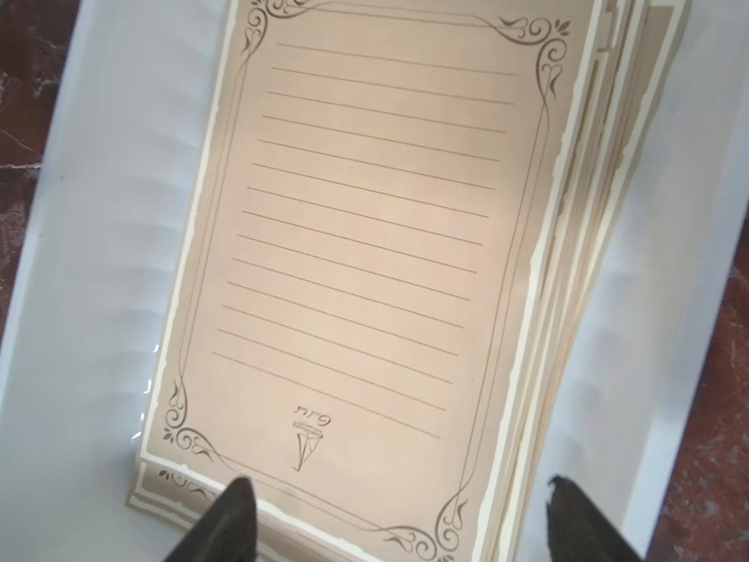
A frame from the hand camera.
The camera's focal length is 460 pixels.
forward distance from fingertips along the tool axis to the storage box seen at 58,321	0.107 m
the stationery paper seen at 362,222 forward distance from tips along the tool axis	0.140 m
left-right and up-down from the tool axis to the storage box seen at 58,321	left by 0.156 m, then down by 0.037 m
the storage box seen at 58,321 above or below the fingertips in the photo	above
